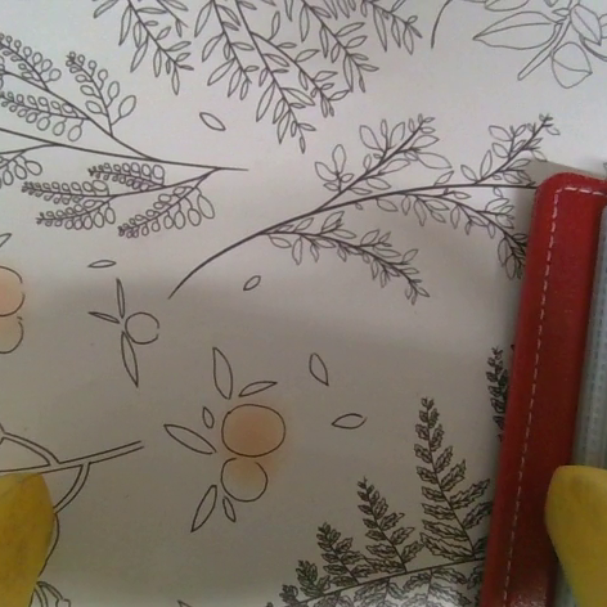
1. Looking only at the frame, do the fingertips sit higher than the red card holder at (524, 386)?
no
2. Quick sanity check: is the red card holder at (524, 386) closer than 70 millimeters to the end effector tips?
yes
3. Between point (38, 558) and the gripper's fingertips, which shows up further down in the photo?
point (38, 558)
